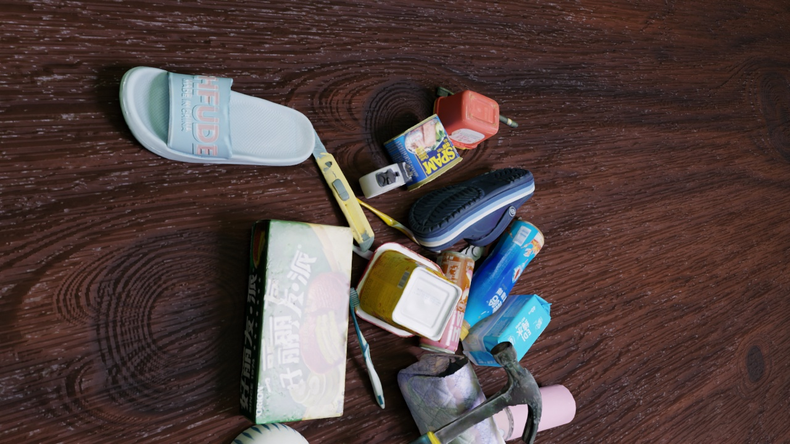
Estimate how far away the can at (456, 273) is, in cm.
84.1
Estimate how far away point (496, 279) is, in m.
0.867
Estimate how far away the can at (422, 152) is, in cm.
86.9
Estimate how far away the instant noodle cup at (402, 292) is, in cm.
75.6
